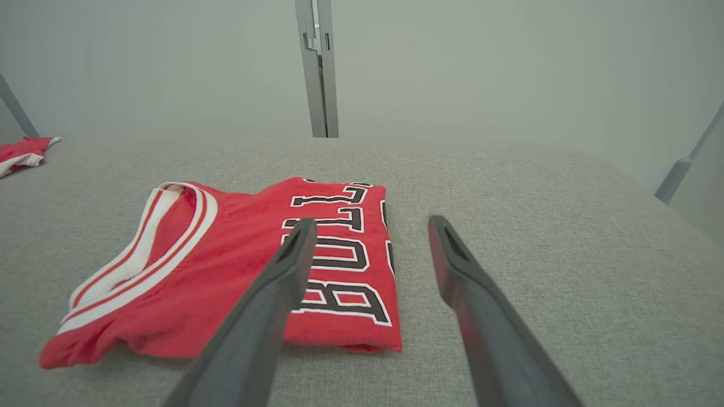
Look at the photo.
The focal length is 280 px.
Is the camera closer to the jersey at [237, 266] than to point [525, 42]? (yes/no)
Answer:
Yes
